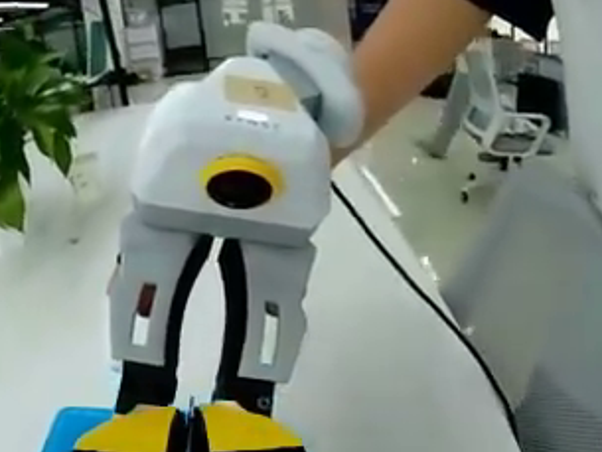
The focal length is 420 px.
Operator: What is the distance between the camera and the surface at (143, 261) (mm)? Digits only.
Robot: 164
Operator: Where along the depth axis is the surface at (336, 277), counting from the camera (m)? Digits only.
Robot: 0.494
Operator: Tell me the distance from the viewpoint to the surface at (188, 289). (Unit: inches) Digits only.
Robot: 6.9
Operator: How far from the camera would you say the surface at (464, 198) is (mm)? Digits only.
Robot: 2433
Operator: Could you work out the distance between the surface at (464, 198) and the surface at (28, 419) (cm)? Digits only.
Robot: 251.4
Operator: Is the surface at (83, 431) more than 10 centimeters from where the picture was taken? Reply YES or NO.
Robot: YES
